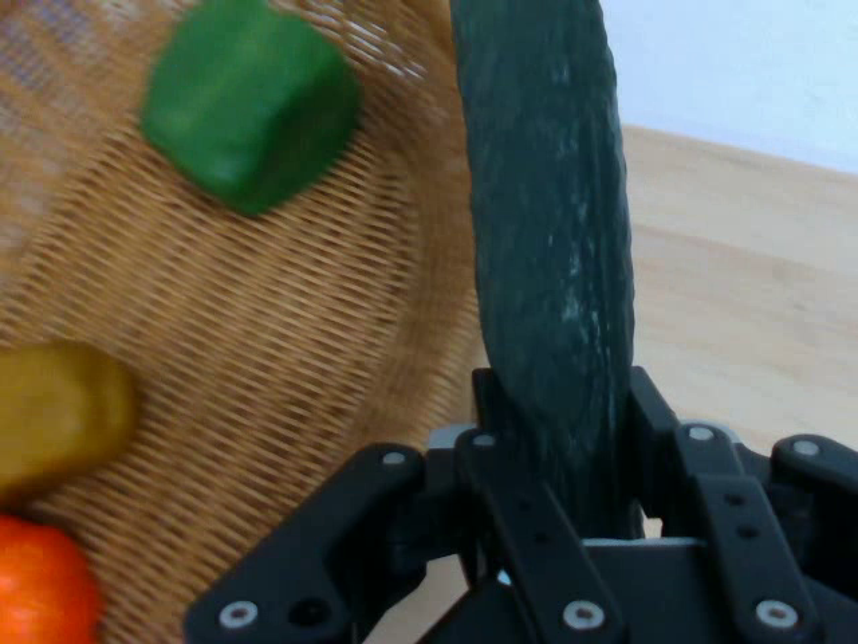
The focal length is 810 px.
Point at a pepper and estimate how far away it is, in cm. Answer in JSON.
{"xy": [251, 108], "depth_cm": 30.3}
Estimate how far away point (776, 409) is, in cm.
31.7
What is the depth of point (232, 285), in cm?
35.6
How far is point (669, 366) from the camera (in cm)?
32.7
